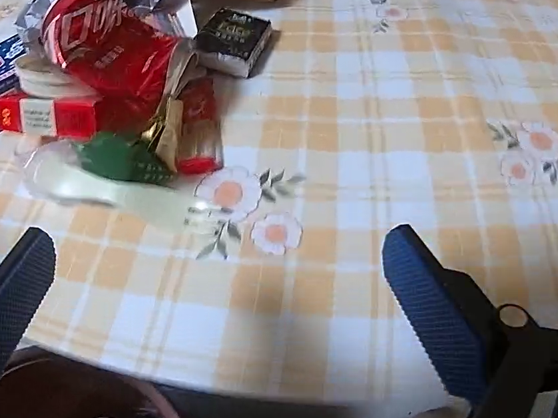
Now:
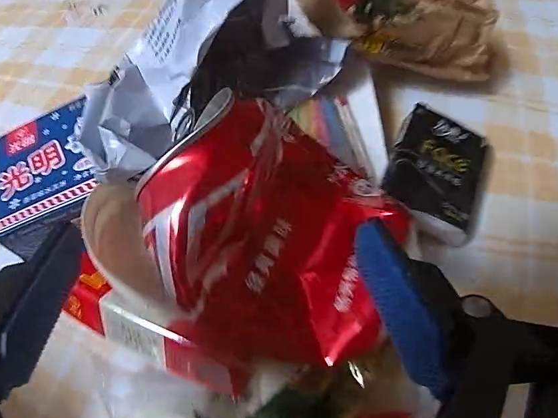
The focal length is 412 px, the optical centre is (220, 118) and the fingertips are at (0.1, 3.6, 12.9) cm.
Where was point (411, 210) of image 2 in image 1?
[206, 53]
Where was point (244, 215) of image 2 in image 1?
[94, 32]
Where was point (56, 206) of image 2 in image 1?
out of view
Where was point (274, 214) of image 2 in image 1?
[114, 43]
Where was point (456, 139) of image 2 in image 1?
[244, 21]
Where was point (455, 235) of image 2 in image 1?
[240, 67]
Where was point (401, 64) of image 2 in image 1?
out of view
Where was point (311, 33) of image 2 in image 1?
out of view
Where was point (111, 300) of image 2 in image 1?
[26, 97]
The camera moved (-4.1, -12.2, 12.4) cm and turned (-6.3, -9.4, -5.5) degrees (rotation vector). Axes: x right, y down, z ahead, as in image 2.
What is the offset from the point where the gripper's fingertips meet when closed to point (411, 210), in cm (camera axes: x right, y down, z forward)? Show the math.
Match in image 1: (206, 53)
Lens distortion: large, but it has little effect on this depth
Corrected for the turn = (206, 53) rotated by (6.3, 9.4, 5.5) degrees = (283, 7)
Parallax in y = 7 − 210 = -203 px
Pixels from centre = 7 − 118 = -111 px
Depth = (focal length × move down − pixels from centre × move ahead) / parallax = (412 × (-12.2) − (-111) × 12.4) / (-203) = (-5026.4 − (-1376.4)) / (-203) = -3650 / (-203) = 18.0 cm
Right of the camera ≈ 9.2 cm
Down from the camera ≈ 4.5 cm
From the fingertips = (right, down, depth) − fingertips = (9.2, 4.5, 18.0) − (0.1, 3.6, 12.9) = (9.1, 0.9, 5.1) cm
Would the fingertips close on that exact spot? no
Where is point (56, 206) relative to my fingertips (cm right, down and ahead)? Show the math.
Match in image 1: out of view, so can't triangulate
Estimated depth ≈ 19.0 cm
Right of the camera ≈ -8.2 cm
Down from the camera ≈ 4.4 cm
From the fingertips = (right, down, depth) − fingertips = (-8.2, 4.4, 19.0) − (0.1, 3.6, 12.9) = (-8.3, 0.8, 6.1) cm
Would the fingertips close on that exact spot? no
